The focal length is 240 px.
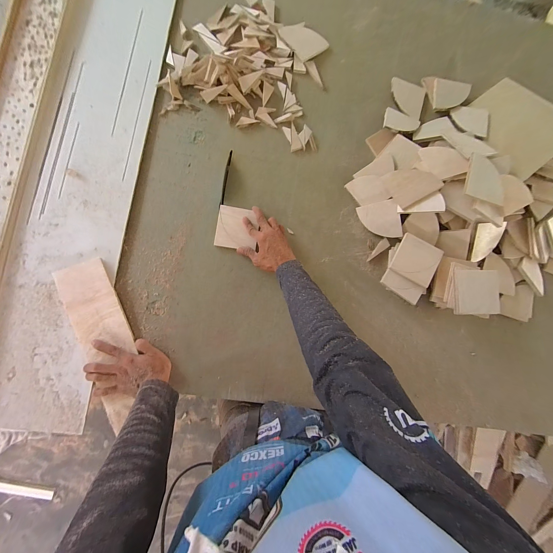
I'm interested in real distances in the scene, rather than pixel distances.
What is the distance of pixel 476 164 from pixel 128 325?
870mm

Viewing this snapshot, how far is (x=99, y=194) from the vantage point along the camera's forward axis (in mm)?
536

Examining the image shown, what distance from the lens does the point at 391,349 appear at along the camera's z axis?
602 mm

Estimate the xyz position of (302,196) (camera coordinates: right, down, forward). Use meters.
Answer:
(0.067, -0.205, 0.604)

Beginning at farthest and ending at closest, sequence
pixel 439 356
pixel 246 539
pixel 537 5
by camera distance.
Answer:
1. pixel 537 5
2. pixel 439 356
3. pixel 246 539

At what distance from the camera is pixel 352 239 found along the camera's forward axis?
0.617m

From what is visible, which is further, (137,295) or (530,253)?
(530,253)

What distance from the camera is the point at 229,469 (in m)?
0.359

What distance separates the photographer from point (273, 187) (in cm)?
60.2

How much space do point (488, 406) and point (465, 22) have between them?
1074 millimetres

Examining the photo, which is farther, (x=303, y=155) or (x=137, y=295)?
(x=303, y=155)

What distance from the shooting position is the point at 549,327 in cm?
72.2

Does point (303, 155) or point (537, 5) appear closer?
point (303, 155)

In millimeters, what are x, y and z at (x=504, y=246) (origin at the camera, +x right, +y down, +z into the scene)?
(604, -80, 624)

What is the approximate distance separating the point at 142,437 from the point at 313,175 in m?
0.640

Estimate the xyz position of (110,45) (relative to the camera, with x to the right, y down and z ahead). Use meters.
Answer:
(-0.388, -0.540, 0.551)

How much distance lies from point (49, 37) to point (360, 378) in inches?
37.08

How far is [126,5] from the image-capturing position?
0.562 m

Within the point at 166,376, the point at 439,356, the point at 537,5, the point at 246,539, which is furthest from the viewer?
the point at 537,5

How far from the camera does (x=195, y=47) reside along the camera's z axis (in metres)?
0.585

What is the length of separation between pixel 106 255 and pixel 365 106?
75.5 centimetres

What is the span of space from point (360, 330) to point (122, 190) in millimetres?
663

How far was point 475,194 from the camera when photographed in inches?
21.76
